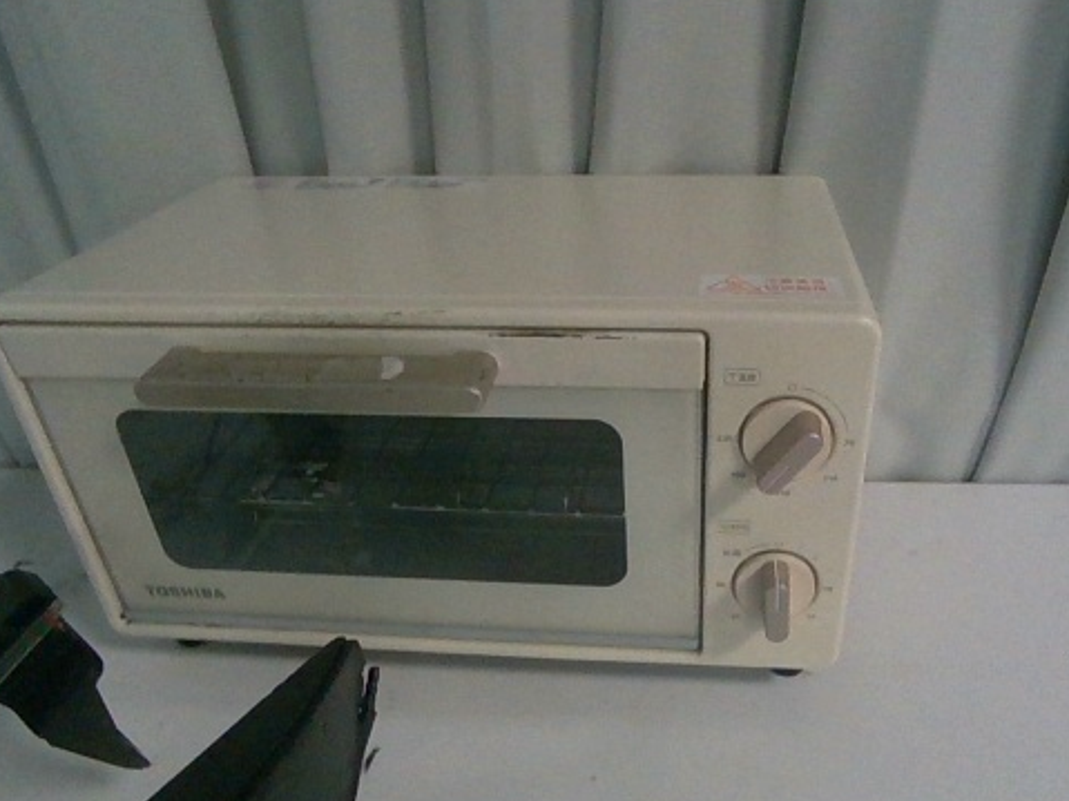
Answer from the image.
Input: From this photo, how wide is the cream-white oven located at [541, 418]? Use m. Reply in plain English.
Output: From the image, the width of the cream-white oven located at [541, 418] is estimated at 0.252 metres.
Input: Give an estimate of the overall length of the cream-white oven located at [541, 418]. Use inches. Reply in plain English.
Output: Taking its longest dimension, the cream-white oven located at [541, 418] measures about 14.0 inches.
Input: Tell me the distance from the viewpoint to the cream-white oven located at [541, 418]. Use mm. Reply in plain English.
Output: The cream-white oven located at [541, 418] is at a depth of 360 millimetres.
